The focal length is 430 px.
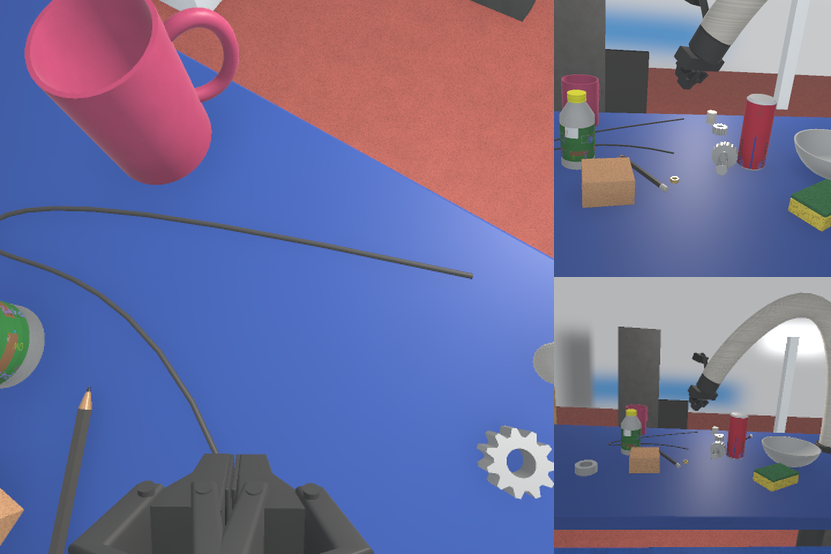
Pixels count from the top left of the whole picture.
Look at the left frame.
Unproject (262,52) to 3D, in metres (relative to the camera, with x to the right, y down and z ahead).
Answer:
(-0.050, -0.756, 1.450)

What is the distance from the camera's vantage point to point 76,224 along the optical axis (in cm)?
31.1

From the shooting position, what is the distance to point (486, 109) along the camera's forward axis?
4.222ft

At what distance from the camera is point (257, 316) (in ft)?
0.904

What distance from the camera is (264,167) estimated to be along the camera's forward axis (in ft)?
0.988

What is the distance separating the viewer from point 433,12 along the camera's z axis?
139.5cm

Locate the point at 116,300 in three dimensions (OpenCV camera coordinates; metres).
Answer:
(-0.110, 0.016, 0.292)

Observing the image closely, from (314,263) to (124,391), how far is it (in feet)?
0.484

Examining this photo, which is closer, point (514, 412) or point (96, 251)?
point (514, 412)

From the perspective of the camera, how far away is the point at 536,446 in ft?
0.729

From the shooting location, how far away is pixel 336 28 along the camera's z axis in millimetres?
1432

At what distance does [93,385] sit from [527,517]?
26.3 cm

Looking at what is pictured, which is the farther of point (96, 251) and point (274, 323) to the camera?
point (96, 251)

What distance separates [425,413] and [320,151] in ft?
0.594

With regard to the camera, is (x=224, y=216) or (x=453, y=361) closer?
(x=453, y=361)

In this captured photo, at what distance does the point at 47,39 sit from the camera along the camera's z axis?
241 millimetres

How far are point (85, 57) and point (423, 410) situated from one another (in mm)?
297
